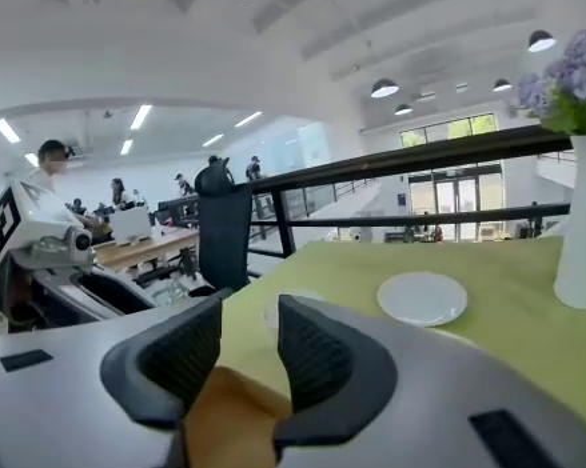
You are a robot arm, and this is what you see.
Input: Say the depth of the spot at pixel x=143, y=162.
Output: 362.6 centimeters
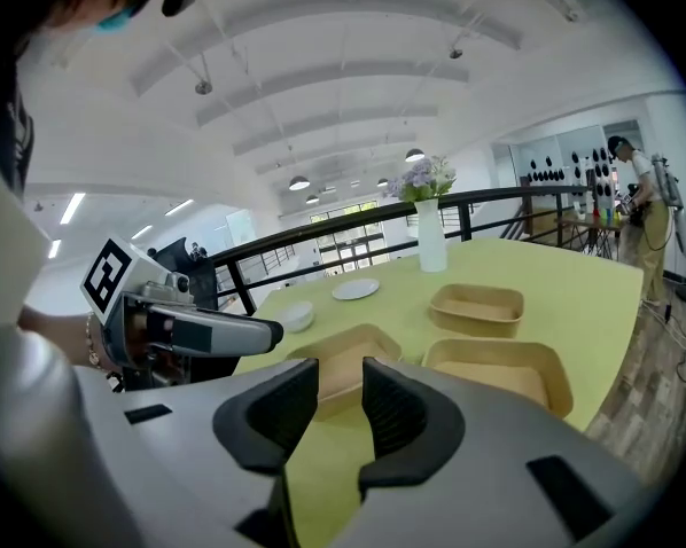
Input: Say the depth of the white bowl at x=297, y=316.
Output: 40.7 centimeters
